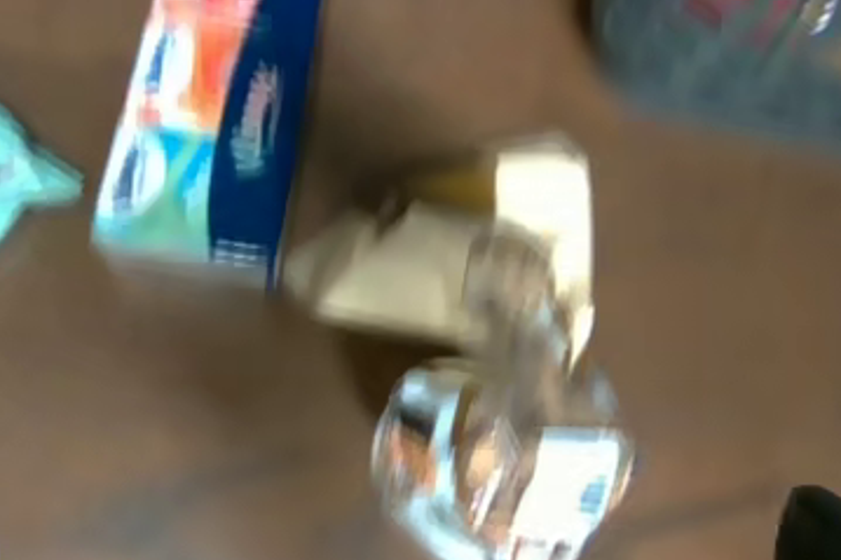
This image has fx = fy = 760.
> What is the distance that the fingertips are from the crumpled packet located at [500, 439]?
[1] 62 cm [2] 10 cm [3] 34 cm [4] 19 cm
[4]
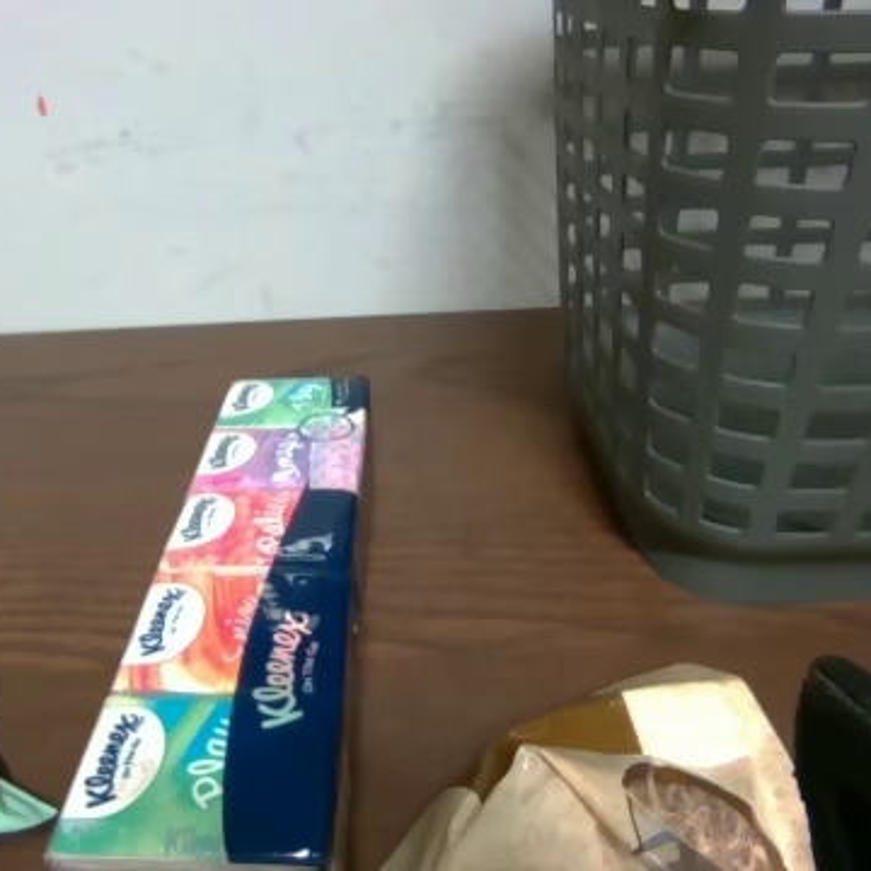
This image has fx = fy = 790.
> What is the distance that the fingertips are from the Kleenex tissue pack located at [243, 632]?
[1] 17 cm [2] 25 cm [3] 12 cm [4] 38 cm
[1]
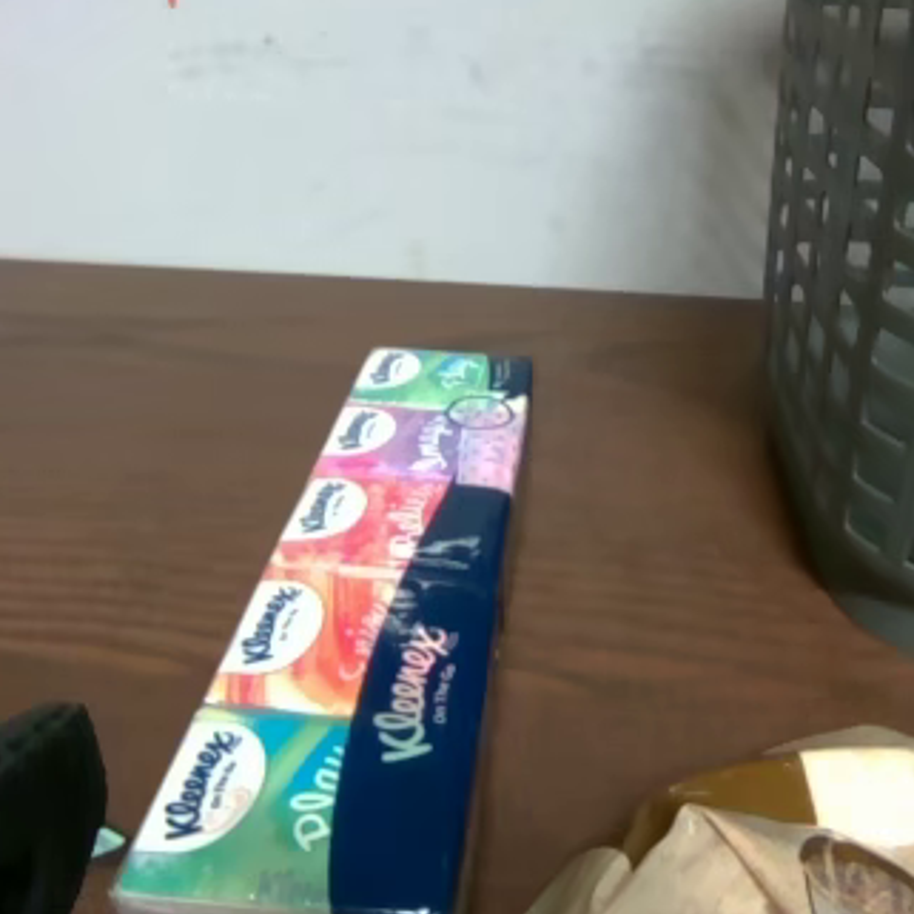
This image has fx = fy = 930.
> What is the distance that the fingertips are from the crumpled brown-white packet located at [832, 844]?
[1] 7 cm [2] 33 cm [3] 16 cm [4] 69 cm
[3]
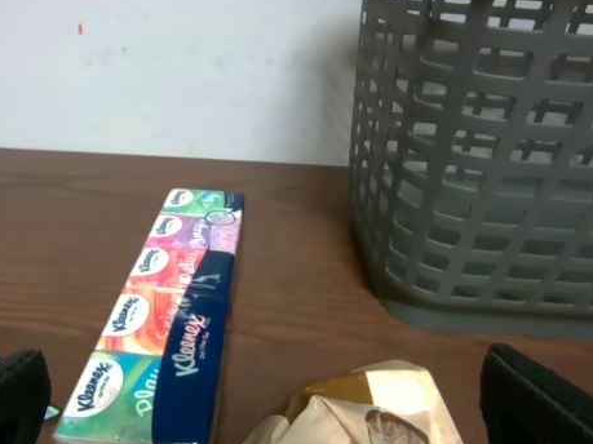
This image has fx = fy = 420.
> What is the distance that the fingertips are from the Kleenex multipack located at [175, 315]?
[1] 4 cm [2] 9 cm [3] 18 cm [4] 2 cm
[3]
